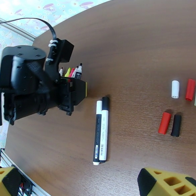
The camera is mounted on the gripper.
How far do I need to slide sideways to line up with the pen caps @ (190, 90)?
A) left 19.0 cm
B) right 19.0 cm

B) right 19.0 cm

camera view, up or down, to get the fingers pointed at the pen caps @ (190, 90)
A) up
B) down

A) up

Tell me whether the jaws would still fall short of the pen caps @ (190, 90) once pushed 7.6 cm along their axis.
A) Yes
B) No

A) Yes

